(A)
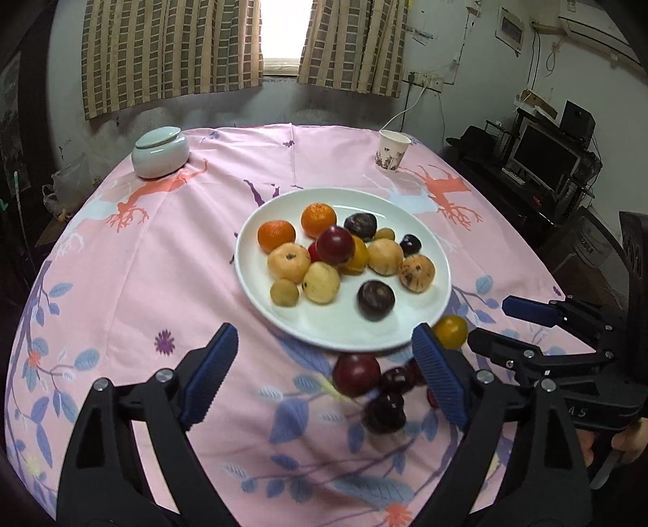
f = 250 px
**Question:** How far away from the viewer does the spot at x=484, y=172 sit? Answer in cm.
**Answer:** around 99.3cm

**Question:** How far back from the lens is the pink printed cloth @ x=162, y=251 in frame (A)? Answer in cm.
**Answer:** around 28.3cm

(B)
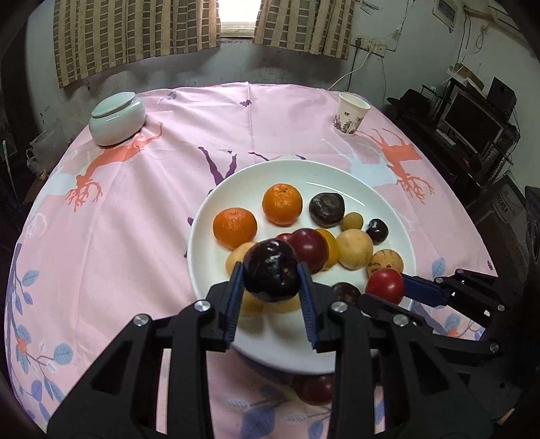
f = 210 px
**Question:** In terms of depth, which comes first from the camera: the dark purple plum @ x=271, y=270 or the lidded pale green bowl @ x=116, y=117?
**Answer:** the dark purple plum

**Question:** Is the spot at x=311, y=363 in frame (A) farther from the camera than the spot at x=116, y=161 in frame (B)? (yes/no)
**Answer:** no

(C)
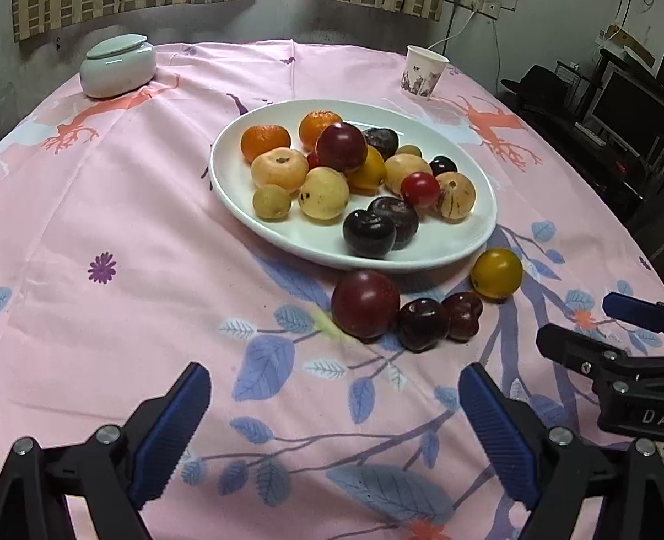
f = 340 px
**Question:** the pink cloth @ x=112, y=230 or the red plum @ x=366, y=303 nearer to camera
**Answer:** the red plum

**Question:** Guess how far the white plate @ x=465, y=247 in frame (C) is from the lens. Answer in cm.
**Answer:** around 23.3cm

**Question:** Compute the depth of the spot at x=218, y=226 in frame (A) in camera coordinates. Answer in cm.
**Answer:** around 32.4cm

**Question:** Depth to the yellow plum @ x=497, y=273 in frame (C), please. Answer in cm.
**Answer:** around 22.7cm

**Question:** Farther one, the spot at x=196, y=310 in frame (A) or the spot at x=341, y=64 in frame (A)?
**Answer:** the spot at x=341, y=64 in frame (A)

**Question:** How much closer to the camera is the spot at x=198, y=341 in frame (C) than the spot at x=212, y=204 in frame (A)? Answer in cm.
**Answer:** 17.1cm

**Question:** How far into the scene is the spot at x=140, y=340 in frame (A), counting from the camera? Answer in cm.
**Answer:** around 19.6cm

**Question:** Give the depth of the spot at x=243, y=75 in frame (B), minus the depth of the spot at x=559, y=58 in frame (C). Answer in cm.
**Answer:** -17.5cm

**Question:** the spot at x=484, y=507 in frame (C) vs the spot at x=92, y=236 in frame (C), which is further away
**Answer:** the spot at x=92, y=236 in frame (C)

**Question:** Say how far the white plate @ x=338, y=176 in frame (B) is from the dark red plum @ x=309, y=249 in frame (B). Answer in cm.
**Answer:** around 15.6cm

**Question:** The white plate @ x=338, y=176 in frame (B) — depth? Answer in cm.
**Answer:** around 28.0cm

